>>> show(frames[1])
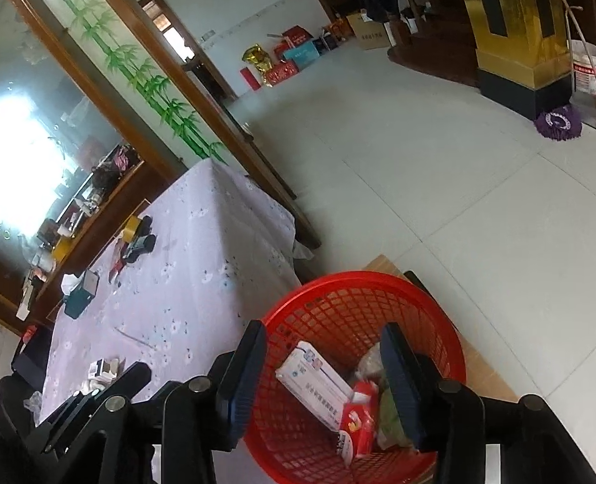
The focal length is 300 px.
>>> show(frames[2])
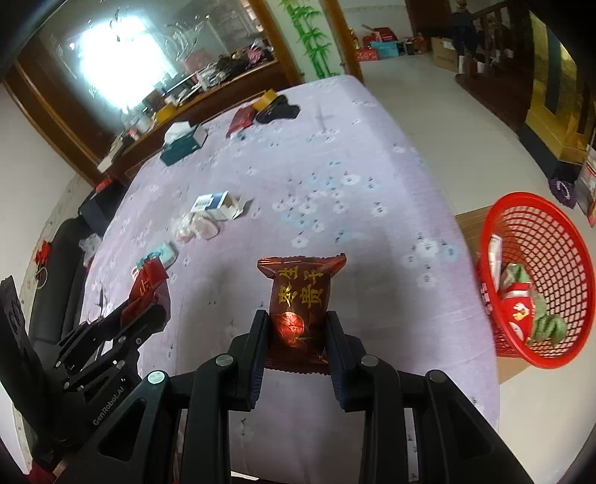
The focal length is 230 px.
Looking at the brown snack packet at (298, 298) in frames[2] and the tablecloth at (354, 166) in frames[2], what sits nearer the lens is the brown snack packet.
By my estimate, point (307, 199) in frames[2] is 32 centimeters from the camera.
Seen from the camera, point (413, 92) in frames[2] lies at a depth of 164 centimeters.
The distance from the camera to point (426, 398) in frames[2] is 6 centimeters.
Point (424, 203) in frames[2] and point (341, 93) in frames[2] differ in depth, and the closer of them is point (424, 203) in frames[2].
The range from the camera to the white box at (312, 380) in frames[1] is 30 centimeters.
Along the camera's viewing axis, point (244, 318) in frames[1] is 37 centimeters out.
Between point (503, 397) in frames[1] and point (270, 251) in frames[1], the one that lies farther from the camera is point (270, 251) in frames[1].
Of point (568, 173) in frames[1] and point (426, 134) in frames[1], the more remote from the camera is point (426, 134) in frames[1].
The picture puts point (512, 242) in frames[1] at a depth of 92 centimeters.
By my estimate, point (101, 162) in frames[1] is 95 centimeters from the camera.
